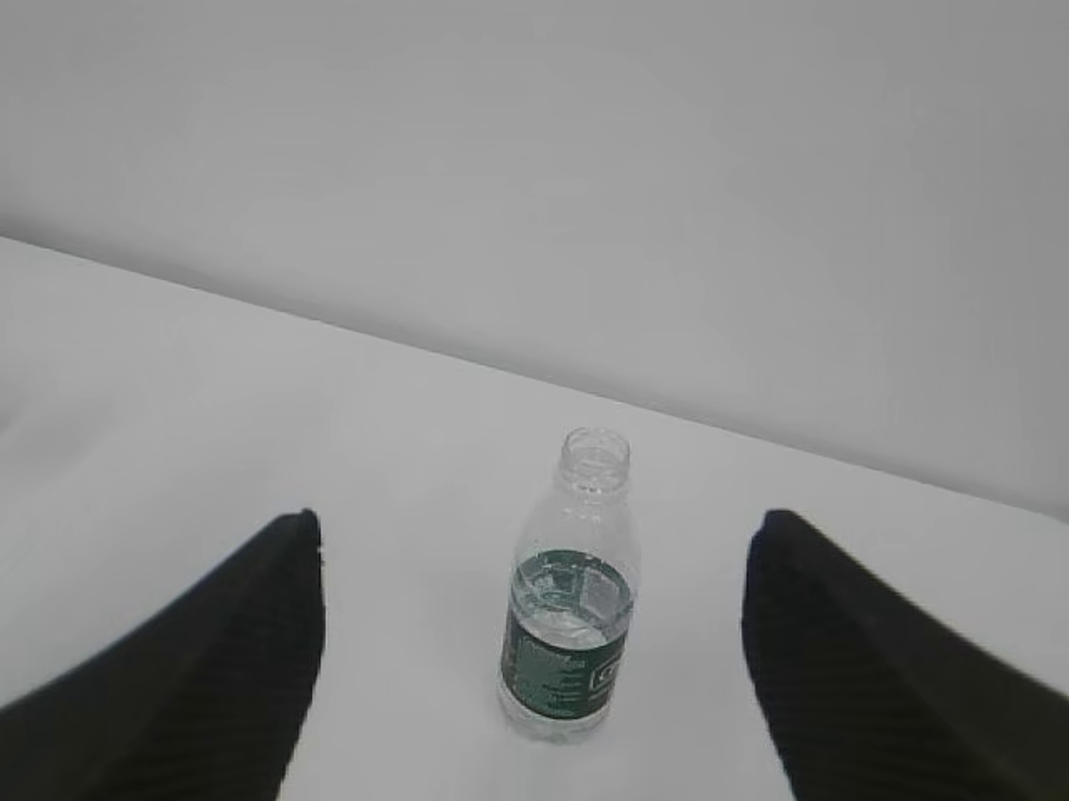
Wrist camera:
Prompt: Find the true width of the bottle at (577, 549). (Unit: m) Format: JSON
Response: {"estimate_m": 0.057}

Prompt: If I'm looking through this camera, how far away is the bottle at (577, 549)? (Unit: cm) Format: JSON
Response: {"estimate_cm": 35.8}

